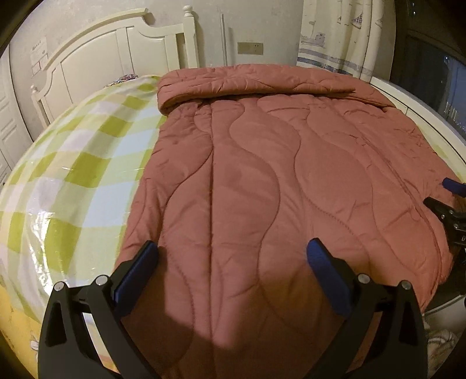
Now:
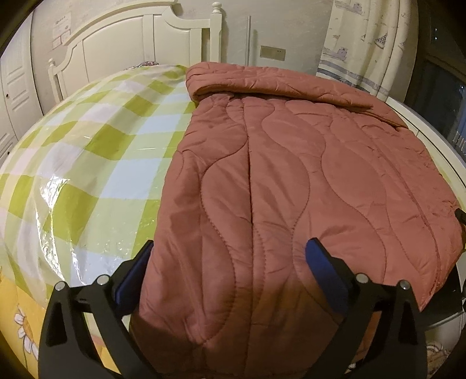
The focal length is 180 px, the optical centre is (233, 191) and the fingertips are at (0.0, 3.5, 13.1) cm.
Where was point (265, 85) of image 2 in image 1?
[233, 86]
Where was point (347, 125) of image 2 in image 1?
[326, 114]
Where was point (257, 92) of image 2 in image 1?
[227, 94]
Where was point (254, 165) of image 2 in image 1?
[217, 179]
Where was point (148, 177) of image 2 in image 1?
[123, 202]
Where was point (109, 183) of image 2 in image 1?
[90, 212]
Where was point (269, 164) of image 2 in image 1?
[234, 176]
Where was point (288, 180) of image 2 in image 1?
[254, 192]
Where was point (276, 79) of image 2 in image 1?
[246, 77]
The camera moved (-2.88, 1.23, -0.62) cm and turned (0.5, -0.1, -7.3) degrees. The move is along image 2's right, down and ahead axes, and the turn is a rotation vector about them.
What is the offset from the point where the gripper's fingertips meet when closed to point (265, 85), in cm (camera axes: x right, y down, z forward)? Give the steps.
Match in image 1: (233, 86)
Lens distortion: too large to triangulate
Estimated depth ≈ 24.0 cm
Right of the camera ≈ 5.0 cm
Down from the camera ≈ -16.2 cm
From the fingertips = (right, down, depth) − fingertips = (5.0, -16.2, 24.0) − (0.0, 3.5, 13.1) = (5.0, -19.7, 10.9) cm
Would the fingertips close on that exact spot? no
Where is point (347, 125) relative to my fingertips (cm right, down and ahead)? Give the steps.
Match in image 1: (326, 114)
Lens distortion: too large to triangulate
Estimated depth ≈ 22.1 cm
Right of the camera ≈ 17.4 cm
Down from the camera ≈ -10.0 cm
From the fingertips = (right, down, depth) − fingertips = (17.4, -10.0, 22.1) − (0.0, 3.5, 13.1) = (17.4, -13.5, 9.0) cm
Would the fingertips close on that exact spot? no
